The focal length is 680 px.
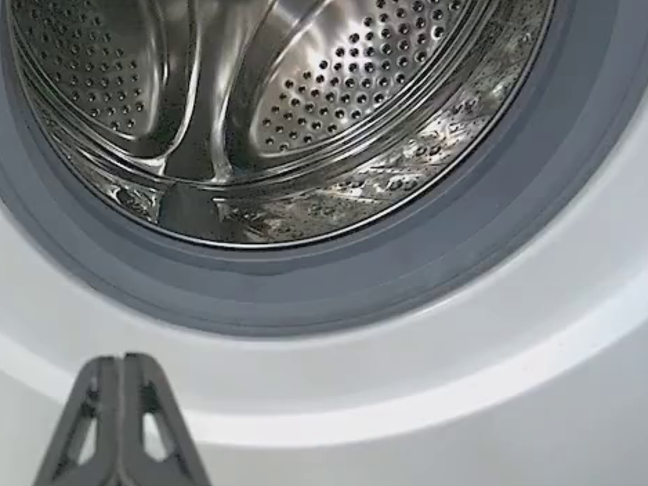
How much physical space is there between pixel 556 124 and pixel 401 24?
0.360 meters

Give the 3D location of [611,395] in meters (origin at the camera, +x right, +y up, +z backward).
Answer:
(0.169, -0.095, -0.468)

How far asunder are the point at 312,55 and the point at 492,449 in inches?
17.04

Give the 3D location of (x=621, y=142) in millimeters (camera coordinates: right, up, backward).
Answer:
(144, 48, -404)

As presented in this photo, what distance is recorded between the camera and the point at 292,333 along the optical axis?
1.425ft

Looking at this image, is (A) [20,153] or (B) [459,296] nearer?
(A) [20,153]

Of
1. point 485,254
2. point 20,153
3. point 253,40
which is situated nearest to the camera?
point 20,153

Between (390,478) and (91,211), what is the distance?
27.5 cm

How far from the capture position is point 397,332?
445mm

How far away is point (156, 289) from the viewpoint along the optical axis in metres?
0.405

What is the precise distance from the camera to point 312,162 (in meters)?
0.774

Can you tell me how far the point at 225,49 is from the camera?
2.367 feet

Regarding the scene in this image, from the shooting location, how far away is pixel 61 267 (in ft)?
1.275

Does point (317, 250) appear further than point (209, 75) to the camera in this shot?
No

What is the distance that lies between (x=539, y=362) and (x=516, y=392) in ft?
0.075

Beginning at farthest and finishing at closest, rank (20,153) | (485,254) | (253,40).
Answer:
(253,40) → (485,254) → (20,153)

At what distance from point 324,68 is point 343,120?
0.187ft

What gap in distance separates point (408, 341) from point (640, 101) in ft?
0.565

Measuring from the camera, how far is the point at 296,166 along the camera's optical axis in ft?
2.529

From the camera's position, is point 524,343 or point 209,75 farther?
point 209,75

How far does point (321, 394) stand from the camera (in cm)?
46.2

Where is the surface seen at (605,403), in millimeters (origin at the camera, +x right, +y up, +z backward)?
(168, -101, -472)

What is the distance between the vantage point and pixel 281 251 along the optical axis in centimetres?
49.1
